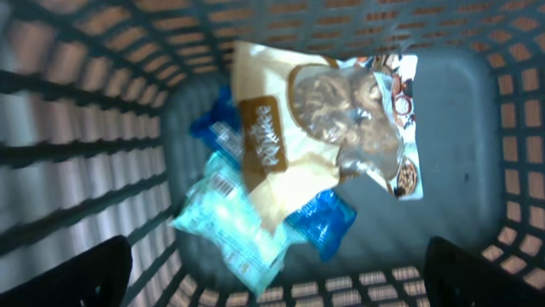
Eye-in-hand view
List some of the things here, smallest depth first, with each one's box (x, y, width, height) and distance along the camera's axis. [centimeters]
1. black plastic basket: [0, 0, 545, 306], 17.9 cm
2. beige snack bag: [232, 42, 108, 190], 23.3 cm
3. white printed snack bag: [232, 42, 188, 191], 23.5 cm
4. light blue plastic packet: [169, 152, 137, 143], 27.1 cm

